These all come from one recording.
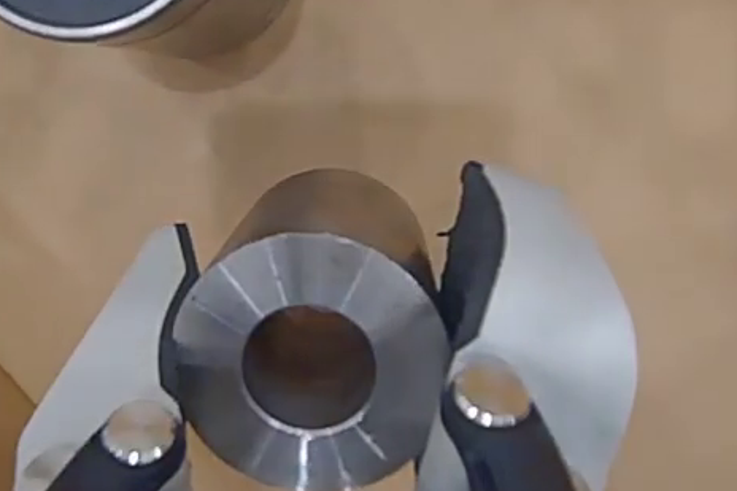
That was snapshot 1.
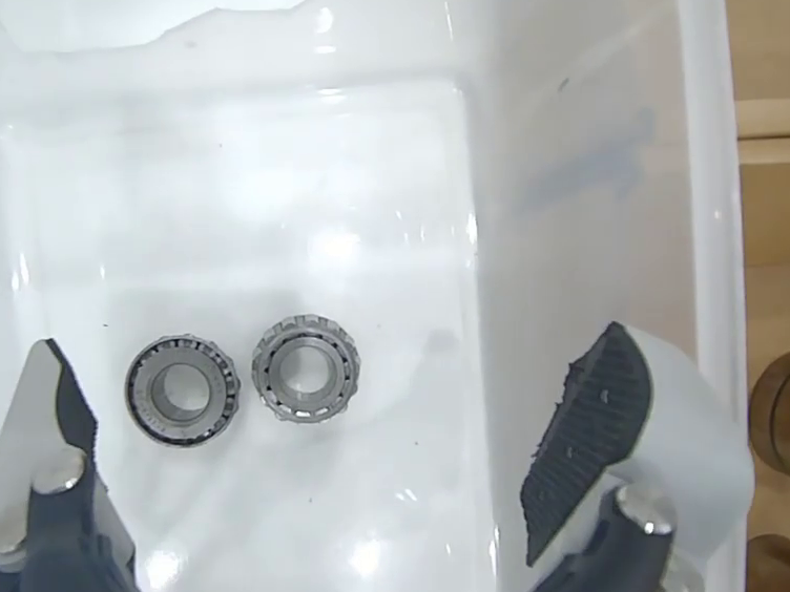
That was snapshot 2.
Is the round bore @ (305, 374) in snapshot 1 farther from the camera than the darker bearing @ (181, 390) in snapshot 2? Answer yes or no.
No.

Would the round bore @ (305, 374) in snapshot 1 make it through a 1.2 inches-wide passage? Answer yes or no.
Yes.

